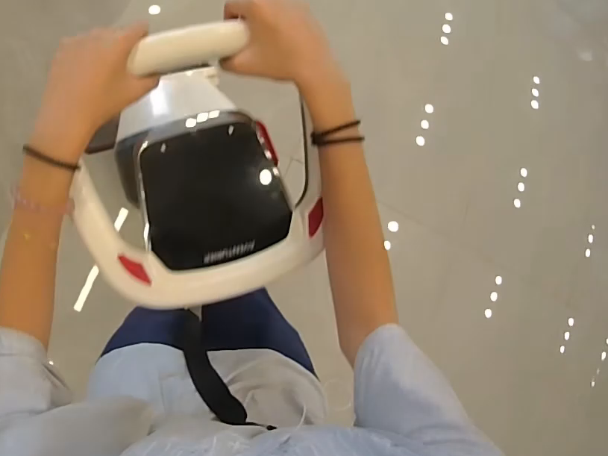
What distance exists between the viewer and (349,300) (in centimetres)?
41.7

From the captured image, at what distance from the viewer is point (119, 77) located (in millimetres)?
346

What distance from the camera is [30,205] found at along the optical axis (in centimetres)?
31.2

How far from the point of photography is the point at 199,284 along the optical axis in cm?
41.6

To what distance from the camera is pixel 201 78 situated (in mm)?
600

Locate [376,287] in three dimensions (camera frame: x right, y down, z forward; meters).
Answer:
(0.067, 0.054, 0.412)

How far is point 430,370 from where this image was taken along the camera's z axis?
354 mm

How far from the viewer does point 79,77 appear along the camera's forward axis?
0.328 metres

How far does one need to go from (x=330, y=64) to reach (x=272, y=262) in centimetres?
19.1

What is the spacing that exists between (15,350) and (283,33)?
355mm

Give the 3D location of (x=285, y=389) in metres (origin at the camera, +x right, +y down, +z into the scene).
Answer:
(-0.015, 0.204, 0.558)

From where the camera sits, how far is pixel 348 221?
41.0cm

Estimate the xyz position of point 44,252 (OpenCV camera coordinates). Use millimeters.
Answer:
(-206, 24, 328)

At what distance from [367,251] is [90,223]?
0.808ft

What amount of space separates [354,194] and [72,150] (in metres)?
0.243

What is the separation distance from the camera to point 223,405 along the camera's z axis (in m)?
0.485
